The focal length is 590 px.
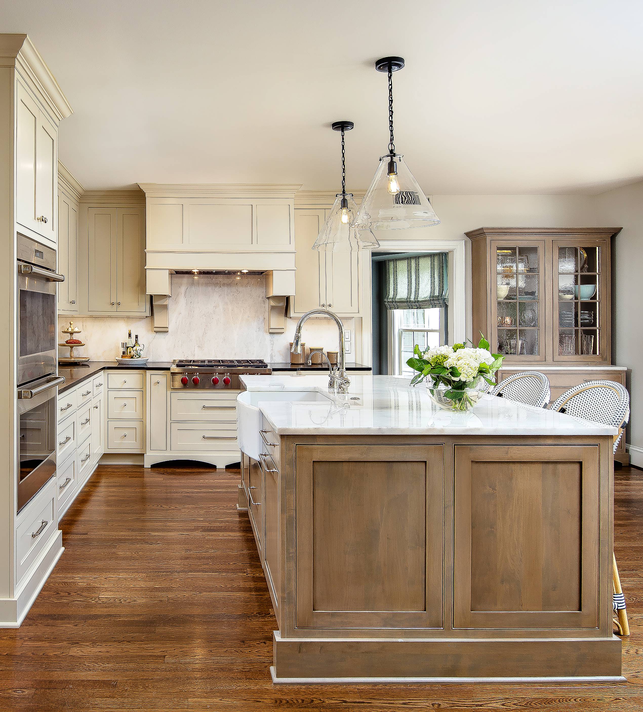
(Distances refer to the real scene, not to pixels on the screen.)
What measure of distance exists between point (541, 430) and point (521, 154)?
305cm

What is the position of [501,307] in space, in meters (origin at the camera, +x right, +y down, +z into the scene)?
(1.68, -0.45, 5.47)

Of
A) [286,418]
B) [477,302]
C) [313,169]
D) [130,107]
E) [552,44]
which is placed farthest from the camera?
[477,302]

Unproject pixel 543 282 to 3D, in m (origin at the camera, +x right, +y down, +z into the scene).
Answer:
(2.06, -0.68, 5.46)

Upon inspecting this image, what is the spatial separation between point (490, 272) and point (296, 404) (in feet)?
11.3

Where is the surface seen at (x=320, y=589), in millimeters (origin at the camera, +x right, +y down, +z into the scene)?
(-5, 800, 2008)

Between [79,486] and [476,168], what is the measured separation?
12.8 ft

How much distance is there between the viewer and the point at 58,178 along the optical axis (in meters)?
4.51

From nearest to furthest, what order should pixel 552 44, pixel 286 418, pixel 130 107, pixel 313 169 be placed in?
pixel 286 418 < pixel 552 44 < pixel 130 107 < pixel 313 169

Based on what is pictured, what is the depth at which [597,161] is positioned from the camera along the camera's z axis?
4.56 metres

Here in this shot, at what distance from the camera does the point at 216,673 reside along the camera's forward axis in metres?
2.02

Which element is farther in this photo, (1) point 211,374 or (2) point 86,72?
(1) point 211,374

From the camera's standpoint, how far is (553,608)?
202 cm

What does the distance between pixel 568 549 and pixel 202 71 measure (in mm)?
2716

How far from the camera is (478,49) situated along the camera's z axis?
2.73 metres

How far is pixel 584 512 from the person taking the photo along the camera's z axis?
2.02 meters

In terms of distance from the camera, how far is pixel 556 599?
2023 millimetres

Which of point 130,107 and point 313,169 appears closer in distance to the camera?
point 130,107

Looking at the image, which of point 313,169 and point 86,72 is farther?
point 313,169

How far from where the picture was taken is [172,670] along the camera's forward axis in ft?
6.69

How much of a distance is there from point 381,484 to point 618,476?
12.3ft

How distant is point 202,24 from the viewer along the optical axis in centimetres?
250

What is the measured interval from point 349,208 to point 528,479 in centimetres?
191
